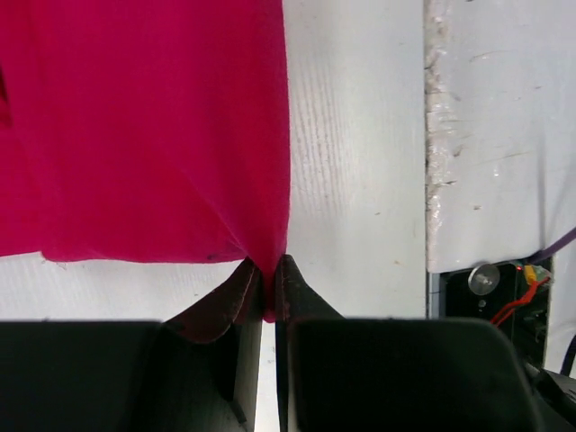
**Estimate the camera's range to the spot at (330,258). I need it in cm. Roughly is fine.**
Roughly 29 centimetres.

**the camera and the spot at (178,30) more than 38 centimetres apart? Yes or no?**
No

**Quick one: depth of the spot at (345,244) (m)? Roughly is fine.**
0.29 metres or so.

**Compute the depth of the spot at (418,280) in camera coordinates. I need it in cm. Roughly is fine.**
It's about 31 centimetres away.

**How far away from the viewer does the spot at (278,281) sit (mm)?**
Approximately 112 millimetres.

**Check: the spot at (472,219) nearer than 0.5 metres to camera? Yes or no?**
Yes

